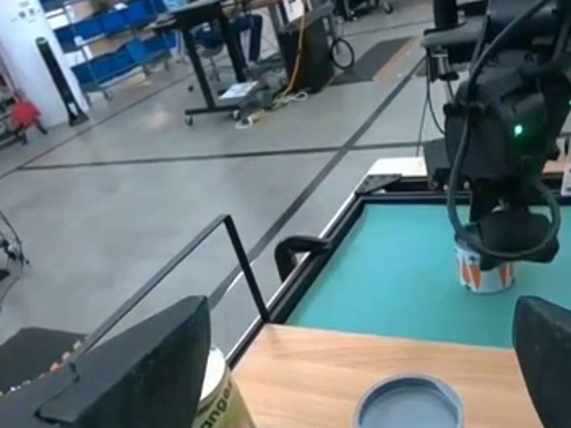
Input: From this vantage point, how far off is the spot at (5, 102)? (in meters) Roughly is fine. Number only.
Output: 5.50
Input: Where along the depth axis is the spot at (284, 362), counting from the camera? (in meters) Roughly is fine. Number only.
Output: 0.50
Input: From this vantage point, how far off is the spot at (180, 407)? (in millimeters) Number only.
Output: 90
